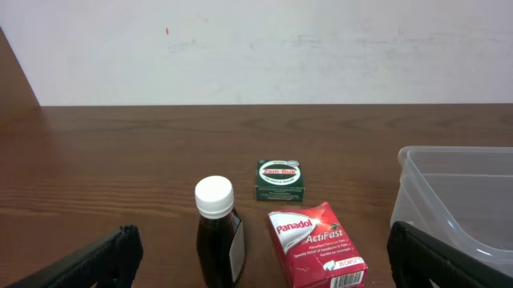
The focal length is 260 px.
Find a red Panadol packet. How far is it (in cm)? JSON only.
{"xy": [323, 264], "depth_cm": 22.7}
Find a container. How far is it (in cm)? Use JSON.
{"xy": [454, 197], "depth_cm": 27.8}
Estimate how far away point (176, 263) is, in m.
0.270
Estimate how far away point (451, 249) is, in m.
0.071
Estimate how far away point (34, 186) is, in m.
0.383
